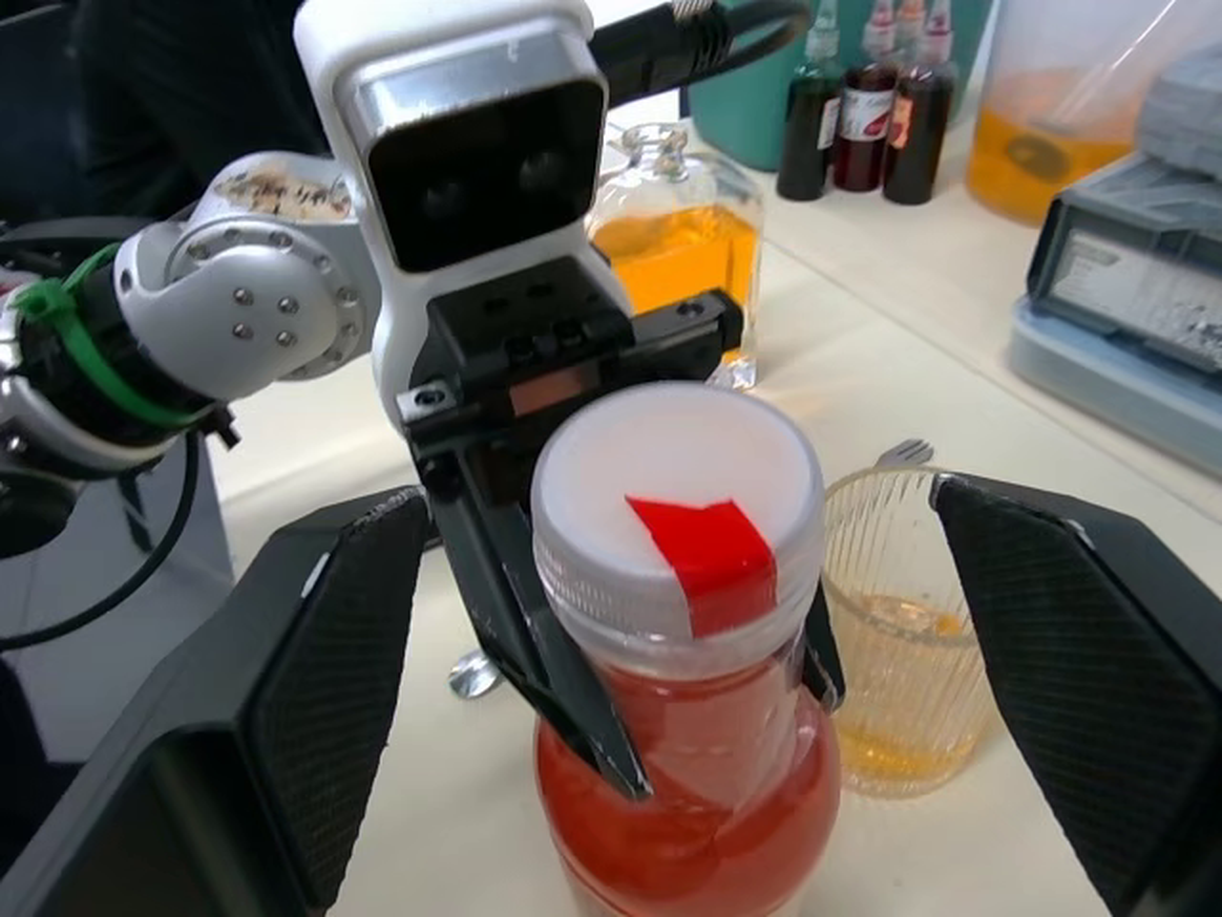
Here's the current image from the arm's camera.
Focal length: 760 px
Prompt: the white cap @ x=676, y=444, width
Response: Looks like 3.4 centimeters.

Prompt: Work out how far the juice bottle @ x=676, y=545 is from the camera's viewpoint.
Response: Around 8.4 centimeters.

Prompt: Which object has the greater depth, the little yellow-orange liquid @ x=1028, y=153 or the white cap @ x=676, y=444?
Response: The little yellow-orange liquid is the more distant one.

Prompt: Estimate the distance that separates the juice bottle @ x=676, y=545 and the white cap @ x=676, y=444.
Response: Roughly 1.7 centimeters in a straight line.

